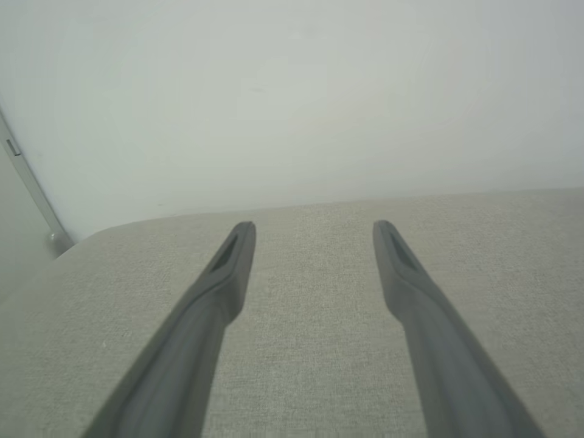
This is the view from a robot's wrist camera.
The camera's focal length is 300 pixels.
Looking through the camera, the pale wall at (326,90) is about 573 mm away.
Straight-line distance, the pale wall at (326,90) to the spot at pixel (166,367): 590 mm.
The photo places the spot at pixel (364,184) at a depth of 657 mm.
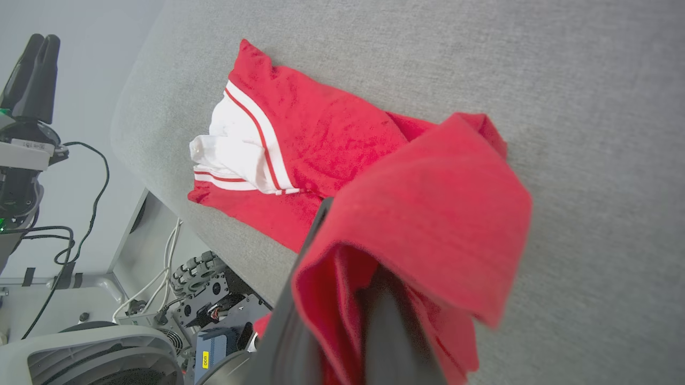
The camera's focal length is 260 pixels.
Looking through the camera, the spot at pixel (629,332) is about 125 mm away.
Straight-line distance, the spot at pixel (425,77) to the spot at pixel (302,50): 139 mm.
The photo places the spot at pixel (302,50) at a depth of 272 mm.
